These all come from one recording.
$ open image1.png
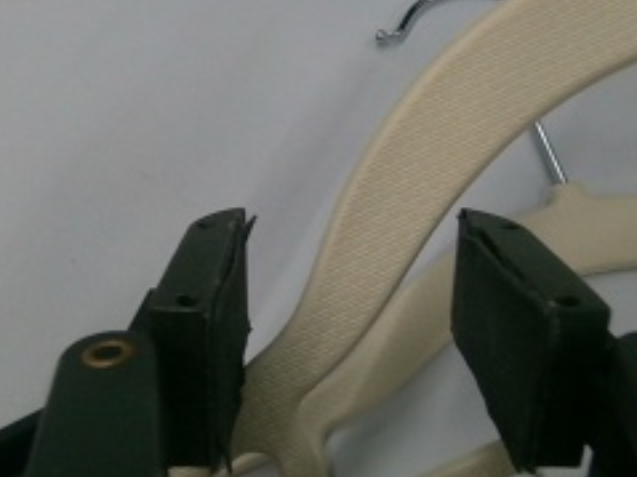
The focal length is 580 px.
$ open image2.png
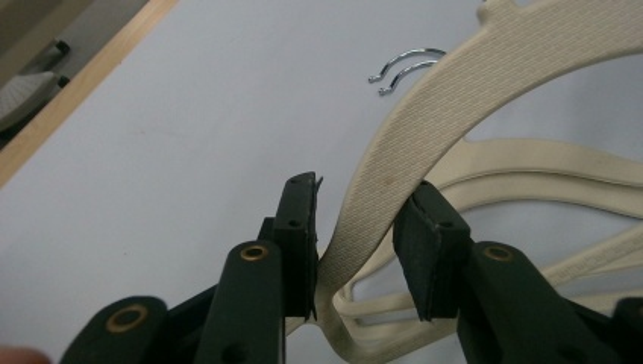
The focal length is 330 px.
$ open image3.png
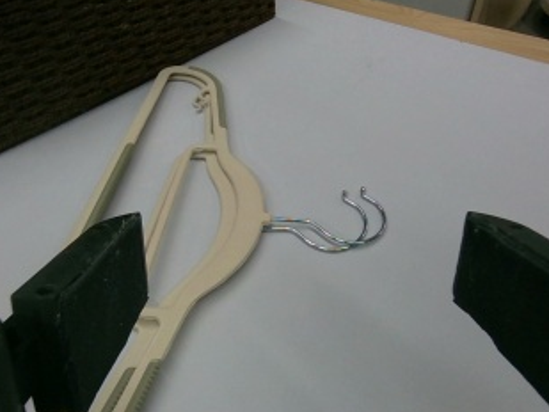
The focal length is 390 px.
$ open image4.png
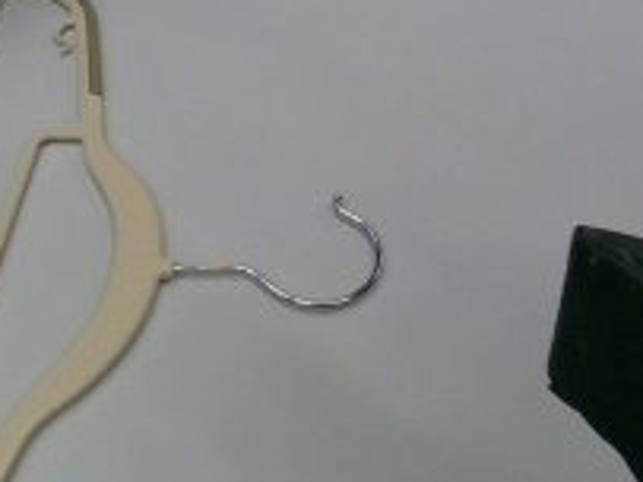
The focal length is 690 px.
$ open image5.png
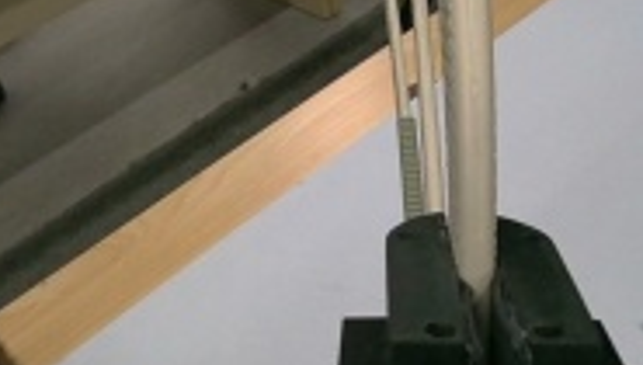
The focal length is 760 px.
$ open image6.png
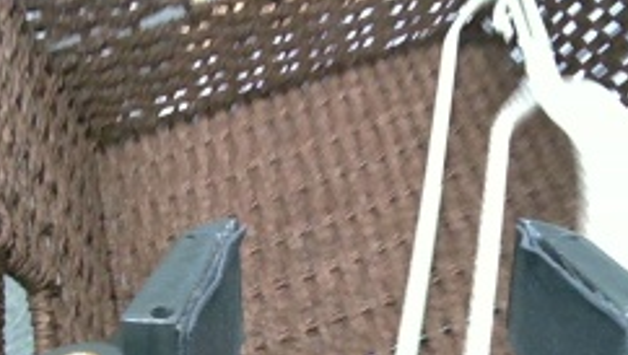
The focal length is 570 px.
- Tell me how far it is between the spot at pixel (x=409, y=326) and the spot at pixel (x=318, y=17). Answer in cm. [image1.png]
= 11
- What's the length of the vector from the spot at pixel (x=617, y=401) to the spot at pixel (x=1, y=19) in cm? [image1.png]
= 23
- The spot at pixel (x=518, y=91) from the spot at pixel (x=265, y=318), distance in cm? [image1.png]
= 9
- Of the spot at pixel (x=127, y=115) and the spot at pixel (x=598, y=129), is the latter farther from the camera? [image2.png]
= no
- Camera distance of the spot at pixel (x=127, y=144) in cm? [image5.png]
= 171
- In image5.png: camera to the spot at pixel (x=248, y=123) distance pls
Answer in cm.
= 168
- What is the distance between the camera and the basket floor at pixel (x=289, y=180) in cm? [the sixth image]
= 31
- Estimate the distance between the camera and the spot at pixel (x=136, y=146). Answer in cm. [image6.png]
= 34
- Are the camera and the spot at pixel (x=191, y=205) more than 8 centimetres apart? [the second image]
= yes
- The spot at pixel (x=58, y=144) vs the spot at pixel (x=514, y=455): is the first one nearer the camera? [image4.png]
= no
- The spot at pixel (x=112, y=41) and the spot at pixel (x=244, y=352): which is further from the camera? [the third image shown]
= spot at pixel (x=112, y=41)
